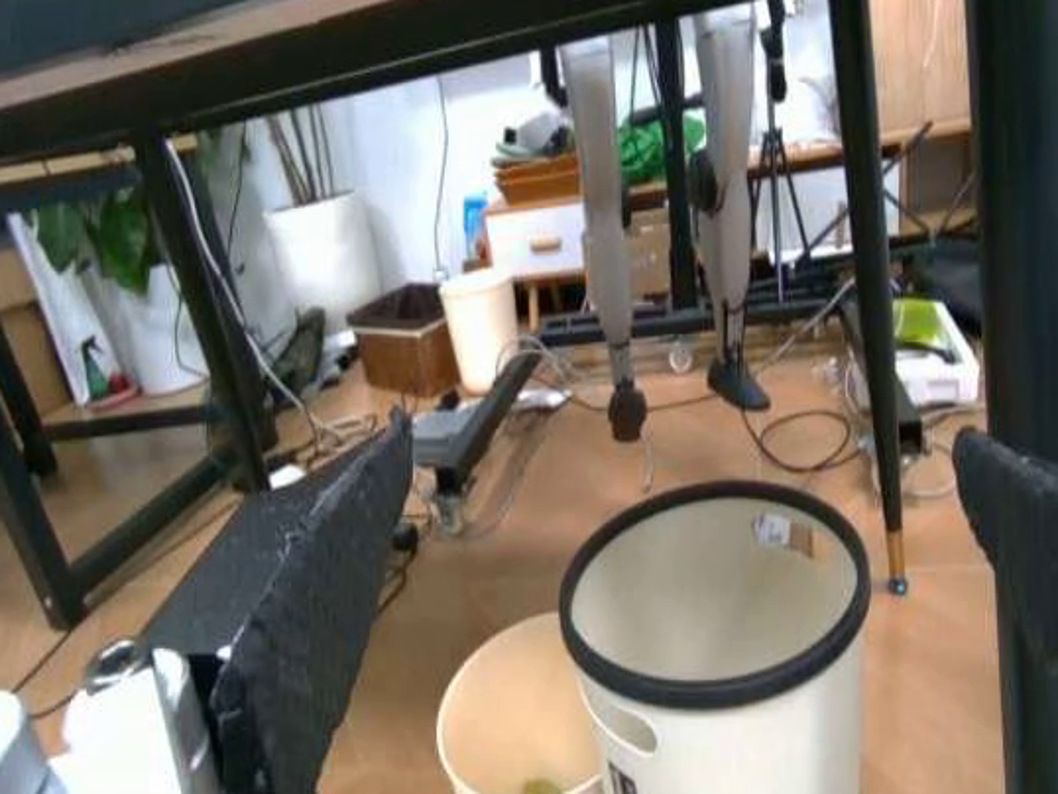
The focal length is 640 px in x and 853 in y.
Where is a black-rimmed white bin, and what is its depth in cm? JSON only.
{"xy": [714, 653], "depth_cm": 59.2}
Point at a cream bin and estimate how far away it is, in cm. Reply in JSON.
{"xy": [516, 753], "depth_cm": 77.0}
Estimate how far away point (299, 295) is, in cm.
249.8
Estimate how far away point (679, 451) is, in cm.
159.2
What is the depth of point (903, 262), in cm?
204.4
